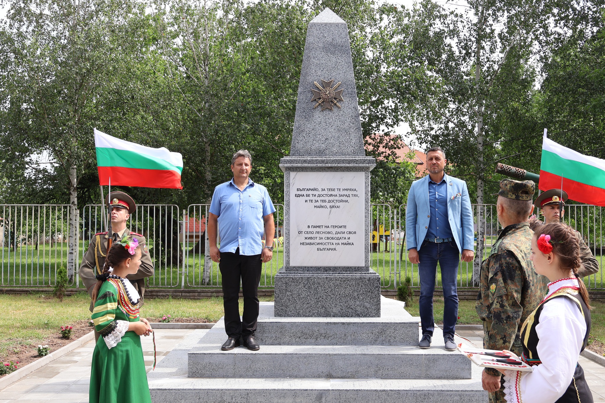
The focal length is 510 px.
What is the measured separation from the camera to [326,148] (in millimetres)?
5914

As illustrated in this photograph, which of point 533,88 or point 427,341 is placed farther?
point 533,88

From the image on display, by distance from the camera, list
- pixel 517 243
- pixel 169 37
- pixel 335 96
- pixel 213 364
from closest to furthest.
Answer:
pixel 517 243 → pixel 213 364 → pixel 335 96 → pixel 169 37

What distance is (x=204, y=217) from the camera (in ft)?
41.1

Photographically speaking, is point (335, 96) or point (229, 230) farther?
point (335, 96)

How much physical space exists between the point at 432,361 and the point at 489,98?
35.2 feet

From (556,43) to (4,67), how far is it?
49.3ft

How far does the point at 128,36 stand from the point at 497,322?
15.7 m

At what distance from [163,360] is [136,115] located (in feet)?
39.5

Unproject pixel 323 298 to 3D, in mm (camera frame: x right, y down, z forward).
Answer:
(228, 1054, 5492)

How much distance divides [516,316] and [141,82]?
55.8 ft

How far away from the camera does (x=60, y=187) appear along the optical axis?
609 inches

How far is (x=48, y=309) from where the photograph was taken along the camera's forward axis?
10016mm

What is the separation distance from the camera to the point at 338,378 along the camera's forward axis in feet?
15.5

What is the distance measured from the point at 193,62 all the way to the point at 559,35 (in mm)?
10746

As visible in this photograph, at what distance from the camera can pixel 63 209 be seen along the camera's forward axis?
12.1 metres

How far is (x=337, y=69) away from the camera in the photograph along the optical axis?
608cm

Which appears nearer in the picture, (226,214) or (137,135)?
(226,214)

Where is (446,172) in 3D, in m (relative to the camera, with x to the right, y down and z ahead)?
(4.42, -0.90, 15.58)

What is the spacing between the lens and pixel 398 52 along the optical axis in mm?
13273

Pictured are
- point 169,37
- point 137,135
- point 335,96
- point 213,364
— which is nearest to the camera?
point 213,364

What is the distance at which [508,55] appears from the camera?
14148mm

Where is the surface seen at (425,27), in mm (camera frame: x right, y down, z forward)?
(3476, -4921, 14320)
